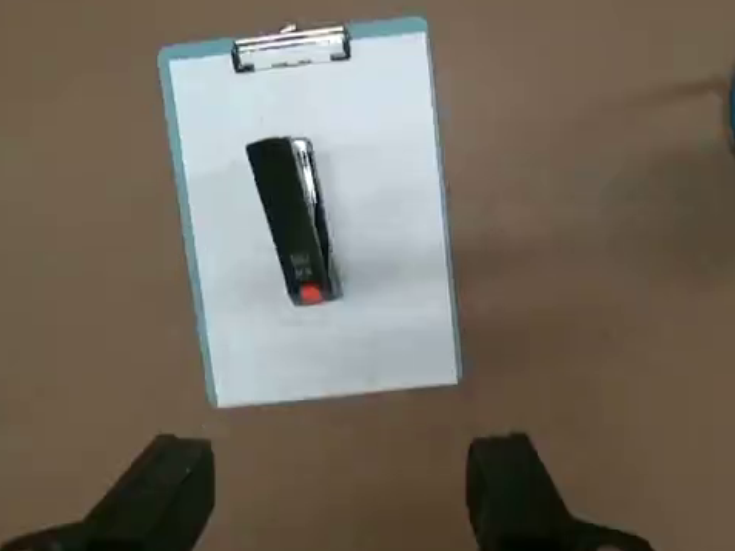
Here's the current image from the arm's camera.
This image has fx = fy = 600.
Which is the narrower of the two in the real world, the metal clip at 290,48 or the clipboard at 352,90?
metal clip
Measured from the camera's view, what's the offset of the clipboard at 352,90 from the metal clip at 290,48 in left/right, up/down and forward/back? (in cm) Use signs: + is right and up and forward.
[4.9, -3.2, 0.5]
